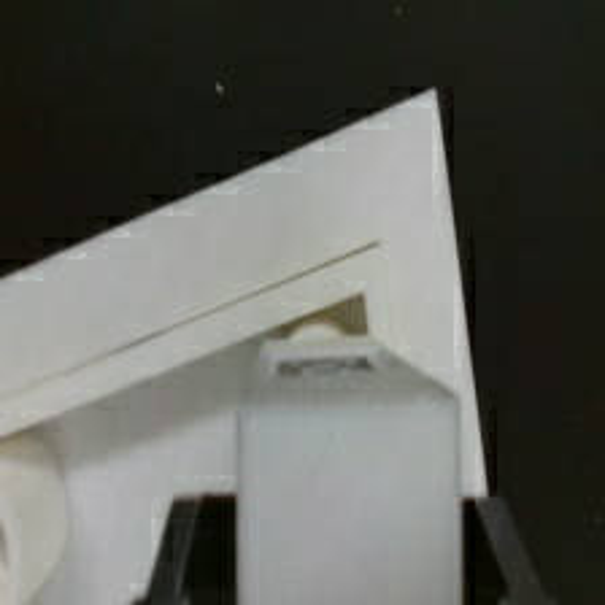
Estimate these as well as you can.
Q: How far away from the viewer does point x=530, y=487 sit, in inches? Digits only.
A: 5.9
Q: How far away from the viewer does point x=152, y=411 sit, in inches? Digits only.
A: 6.1
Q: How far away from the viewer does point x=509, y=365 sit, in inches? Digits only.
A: 5.8
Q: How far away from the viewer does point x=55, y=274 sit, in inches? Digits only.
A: 5.1
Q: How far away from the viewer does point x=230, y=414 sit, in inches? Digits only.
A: 6.1
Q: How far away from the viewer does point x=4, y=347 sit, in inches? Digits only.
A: 5.2
